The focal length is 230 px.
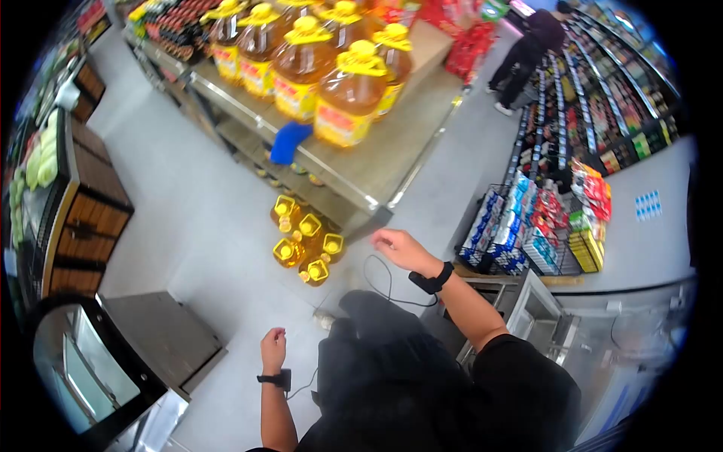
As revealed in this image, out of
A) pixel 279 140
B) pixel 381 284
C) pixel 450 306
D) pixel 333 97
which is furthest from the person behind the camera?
pixel 381 284

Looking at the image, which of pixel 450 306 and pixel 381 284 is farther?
pixel 381 284

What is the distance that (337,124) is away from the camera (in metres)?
0.538

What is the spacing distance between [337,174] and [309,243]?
2.018 feet

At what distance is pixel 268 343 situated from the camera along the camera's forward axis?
1.684ft

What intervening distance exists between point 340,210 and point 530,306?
1.210m

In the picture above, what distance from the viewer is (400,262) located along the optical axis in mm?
454

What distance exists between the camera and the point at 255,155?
1.031m

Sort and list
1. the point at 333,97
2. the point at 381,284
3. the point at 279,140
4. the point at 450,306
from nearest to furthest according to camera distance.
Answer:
the point at 450,306
the point at 333,97
the point at 279,140
the point at 381,284

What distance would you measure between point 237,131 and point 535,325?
2.045 metres

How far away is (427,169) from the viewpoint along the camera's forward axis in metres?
1.715

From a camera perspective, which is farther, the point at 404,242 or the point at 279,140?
the point at 279,140

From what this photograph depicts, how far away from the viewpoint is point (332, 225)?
4.171 ft

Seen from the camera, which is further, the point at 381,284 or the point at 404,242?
the point at 381,284

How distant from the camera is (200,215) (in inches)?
49.46

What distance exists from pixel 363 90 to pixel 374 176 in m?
0.277

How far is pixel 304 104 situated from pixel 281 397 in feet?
2.521

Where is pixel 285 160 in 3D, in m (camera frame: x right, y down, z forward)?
(-0.200, -0.156, 0.637)

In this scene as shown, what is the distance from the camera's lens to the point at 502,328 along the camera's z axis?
0.370m

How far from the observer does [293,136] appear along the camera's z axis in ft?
2.062

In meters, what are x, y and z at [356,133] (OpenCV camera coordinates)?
(0.004, -0.210, 0.575)

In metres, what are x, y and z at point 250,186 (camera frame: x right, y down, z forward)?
(-0.637, -0.170, 1.302)

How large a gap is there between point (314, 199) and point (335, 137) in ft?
1.531
